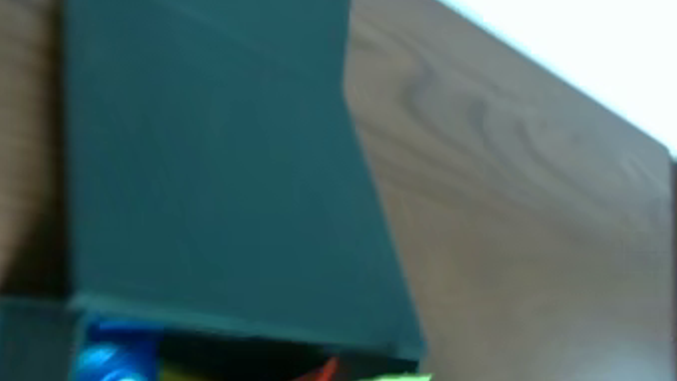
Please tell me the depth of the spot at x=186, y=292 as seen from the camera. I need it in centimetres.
Maybe 24.2 cm.
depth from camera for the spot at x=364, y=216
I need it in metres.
Roughly 0.367 m.
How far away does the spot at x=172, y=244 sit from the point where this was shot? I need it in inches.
Around 9.8 in.
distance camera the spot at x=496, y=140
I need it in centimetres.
The camera is 58.2 cm from the spot at x=496, y=140.
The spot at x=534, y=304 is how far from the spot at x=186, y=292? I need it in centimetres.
roughly 43.7 cm
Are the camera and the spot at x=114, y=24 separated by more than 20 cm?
yep
